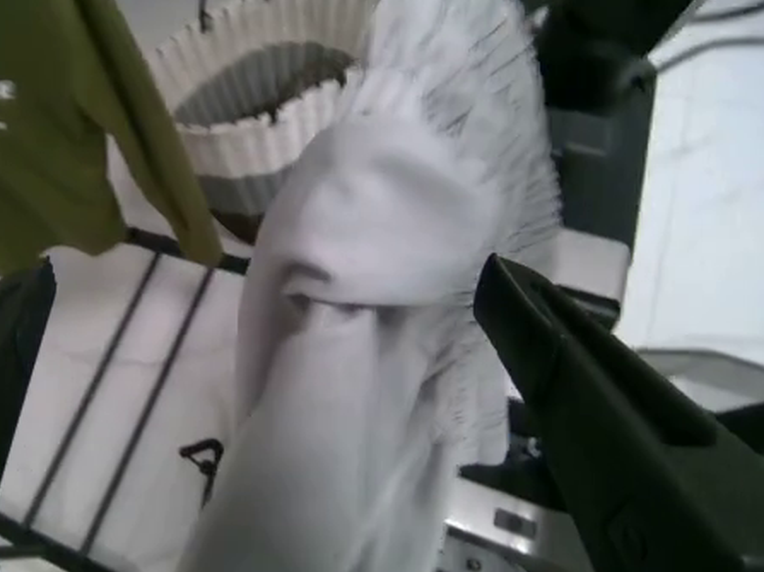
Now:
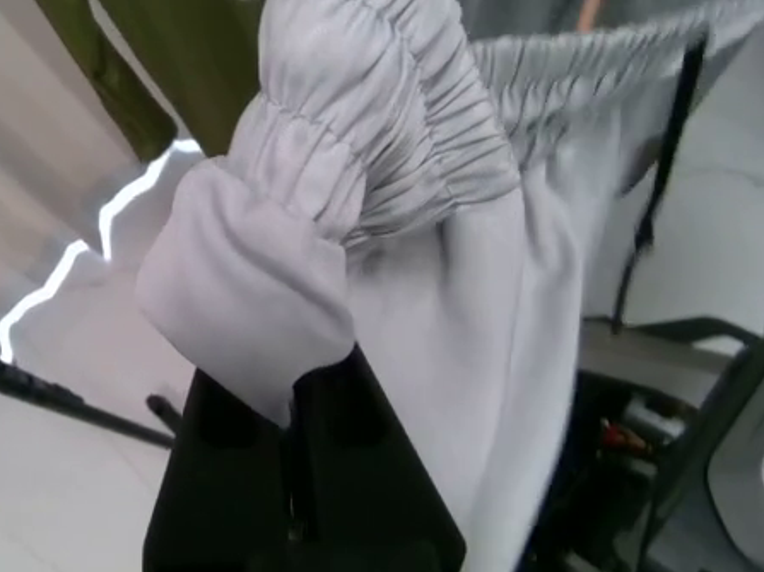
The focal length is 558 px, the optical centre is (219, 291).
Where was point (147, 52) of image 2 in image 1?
out of view
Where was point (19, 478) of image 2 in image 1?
out of view
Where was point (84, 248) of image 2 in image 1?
out of view
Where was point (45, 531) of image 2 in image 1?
out of view
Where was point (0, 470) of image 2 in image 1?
out of view
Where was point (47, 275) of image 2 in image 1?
out of view
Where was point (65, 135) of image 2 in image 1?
out of view
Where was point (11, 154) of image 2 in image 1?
out of view
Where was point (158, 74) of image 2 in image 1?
out of view
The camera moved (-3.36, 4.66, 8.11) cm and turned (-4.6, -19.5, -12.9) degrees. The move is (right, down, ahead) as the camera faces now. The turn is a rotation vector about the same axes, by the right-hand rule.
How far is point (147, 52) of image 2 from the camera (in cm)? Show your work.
Same point in image 1: out of view, so can't triangulate
Depth ≈ 68.8 cm
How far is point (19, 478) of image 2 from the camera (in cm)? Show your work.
Same point in image 1: out of view, so can't triangulate
Depth ≈ 134.3 cm
